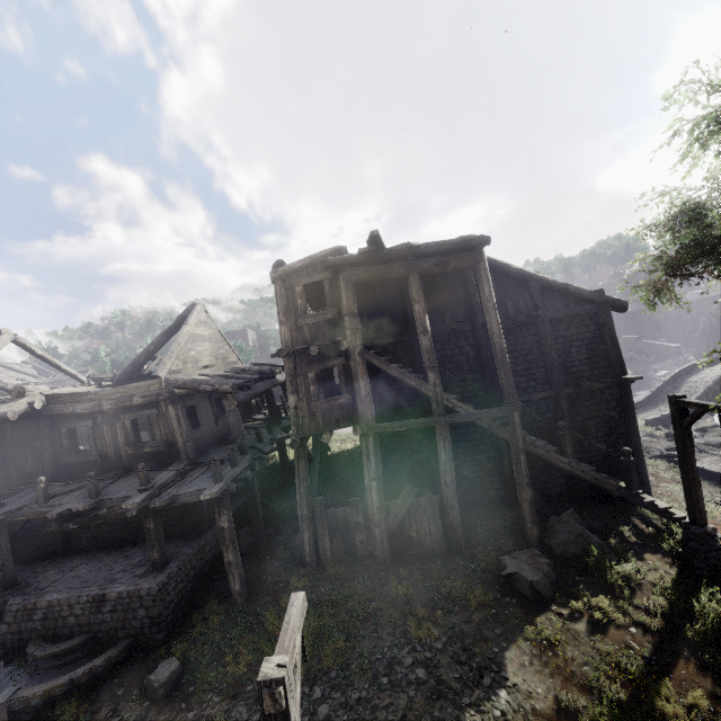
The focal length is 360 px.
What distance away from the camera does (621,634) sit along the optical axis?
8258 mm

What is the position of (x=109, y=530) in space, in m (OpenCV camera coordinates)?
(-8.90, 6.02, 12.80)

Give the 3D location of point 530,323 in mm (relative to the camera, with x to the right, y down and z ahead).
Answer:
(6463, -1396, 13742)

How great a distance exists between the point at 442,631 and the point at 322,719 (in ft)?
10.6

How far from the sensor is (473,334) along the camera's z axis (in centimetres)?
1377

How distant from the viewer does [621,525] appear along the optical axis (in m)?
11.9

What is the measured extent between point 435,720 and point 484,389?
9.49 m

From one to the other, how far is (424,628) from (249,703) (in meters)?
4.23

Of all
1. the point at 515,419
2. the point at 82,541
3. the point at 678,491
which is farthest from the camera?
the point at 678,491

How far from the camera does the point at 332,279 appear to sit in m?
11.8

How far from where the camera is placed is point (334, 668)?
8281 mm

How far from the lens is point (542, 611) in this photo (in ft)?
29.7

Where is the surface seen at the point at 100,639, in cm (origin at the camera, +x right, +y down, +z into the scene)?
(-685, 736, 952)

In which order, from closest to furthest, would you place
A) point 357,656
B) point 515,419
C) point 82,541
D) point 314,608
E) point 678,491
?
point 357,656 → point 314,608 → point 515,419 → point 82,541 → point 678,491

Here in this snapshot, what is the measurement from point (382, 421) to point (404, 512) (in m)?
3.42

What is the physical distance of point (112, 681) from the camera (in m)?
8.77

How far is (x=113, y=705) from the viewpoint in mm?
8195

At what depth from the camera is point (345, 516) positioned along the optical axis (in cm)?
1152

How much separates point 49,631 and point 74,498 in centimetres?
334

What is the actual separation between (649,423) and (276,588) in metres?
28.6

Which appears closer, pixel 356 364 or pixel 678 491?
pixel 356 364

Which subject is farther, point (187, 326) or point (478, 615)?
point (187, 326)

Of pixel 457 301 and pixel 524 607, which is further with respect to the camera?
pixel 457 301
